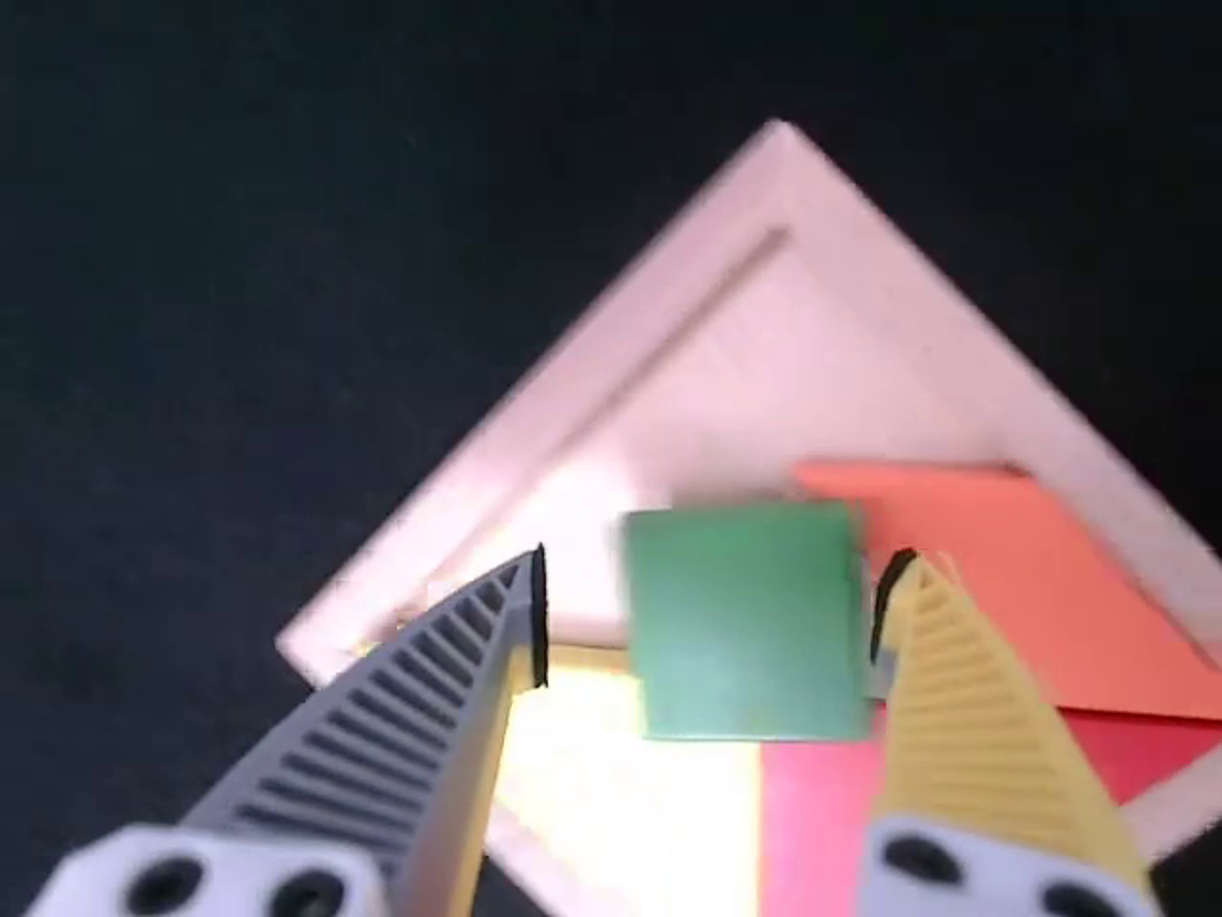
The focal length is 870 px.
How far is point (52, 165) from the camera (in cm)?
15.7
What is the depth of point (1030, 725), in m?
0.09
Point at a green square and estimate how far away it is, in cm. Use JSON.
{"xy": [741, 621], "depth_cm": 12.7}
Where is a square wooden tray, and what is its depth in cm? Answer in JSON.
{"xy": [764, 344], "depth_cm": 13.8}
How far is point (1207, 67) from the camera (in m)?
0.12
